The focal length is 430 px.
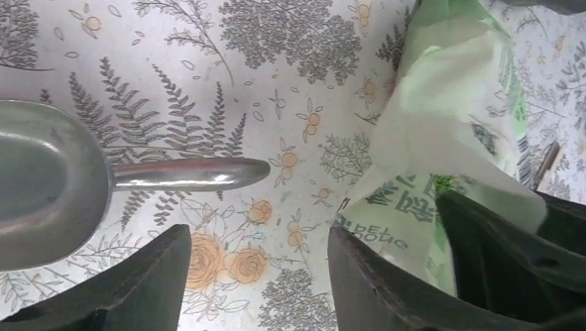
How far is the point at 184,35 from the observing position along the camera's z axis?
262 mm

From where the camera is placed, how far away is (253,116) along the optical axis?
29.5 cm

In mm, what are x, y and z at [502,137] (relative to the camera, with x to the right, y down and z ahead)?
(122, -16, 256)

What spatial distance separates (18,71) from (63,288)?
12.3 centimetres

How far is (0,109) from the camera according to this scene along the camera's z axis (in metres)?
0.211

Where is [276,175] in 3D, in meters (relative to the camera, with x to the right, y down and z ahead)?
(-0.013, 0.008, 0.310)

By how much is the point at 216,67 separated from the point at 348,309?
199 millimetres

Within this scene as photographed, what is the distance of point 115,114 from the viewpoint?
0.799ft

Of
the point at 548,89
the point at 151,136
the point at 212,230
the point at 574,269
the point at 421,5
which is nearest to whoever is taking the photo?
the point at 574,269

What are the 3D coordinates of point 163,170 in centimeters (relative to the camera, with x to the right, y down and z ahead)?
(-7.6, 0.3, 24.4)

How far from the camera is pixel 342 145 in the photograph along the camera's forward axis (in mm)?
342

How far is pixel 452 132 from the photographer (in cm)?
23.9

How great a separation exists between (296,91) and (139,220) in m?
0.143

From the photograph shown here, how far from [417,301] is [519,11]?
463mm

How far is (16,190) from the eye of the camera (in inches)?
8.58

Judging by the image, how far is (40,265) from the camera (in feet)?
0.628

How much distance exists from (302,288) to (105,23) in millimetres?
233

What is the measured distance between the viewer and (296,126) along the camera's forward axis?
1.037 ft

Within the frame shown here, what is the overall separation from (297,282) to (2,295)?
0.653 ft

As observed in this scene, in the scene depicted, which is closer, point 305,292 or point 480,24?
point 480,24

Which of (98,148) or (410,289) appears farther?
(98,148)

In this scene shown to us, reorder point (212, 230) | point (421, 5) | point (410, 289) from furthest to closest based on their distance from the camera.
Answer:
point (421, 5) > point (212, 230) > point (410, 289)

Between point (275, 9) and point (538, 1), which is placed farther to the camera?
point (538, 1)
